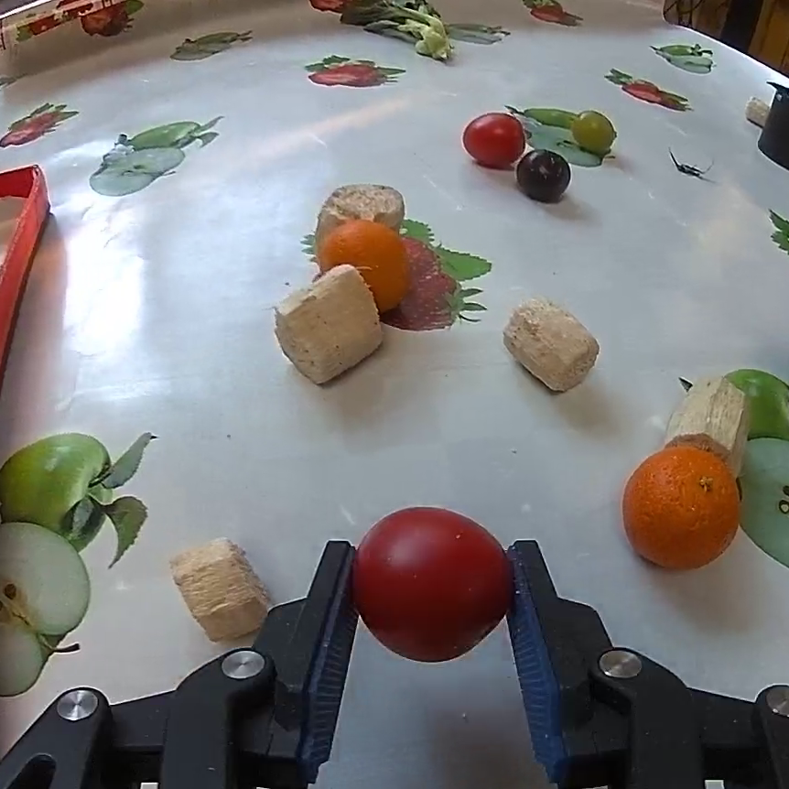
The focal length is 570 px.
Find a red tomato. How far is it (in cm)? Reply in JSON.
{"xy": [432, 583], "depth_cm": 10.2}
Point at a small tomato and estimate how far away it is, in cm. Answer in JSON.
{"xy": [494, 139], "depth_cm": 27.6}
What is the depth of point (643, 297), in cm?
23.4
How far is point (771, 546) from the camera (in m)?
0.16
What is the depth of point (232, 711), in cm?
6.8
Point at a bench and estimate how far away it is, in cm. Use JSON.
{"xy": [182, 380], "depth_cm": 18.7}
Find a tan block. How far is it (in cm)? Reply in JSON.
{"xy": [710, 417], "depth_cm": 16.2}
